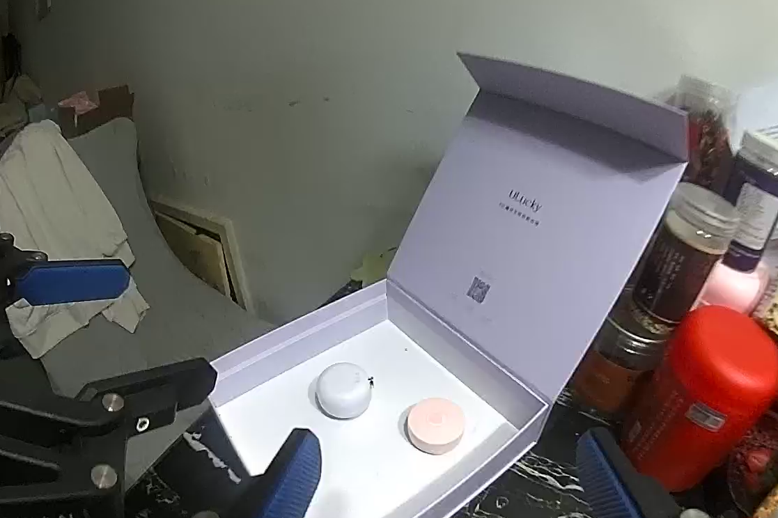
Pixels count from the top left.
Find the distance between the box located at [550, 188] and the camera. (Unit: centimetres)

35.0 cm

Tell me how far it is between the red-lidded jar located at [721, 373] and the pink disc located at [434, 423]. (Unit: centimetres)

23.8 cm

depth of the pink disc
(Unit: centimetres)

36.6 cm

How wide do my fingers need to spread to hold the pink disc (centimetres)?

5.0 cm

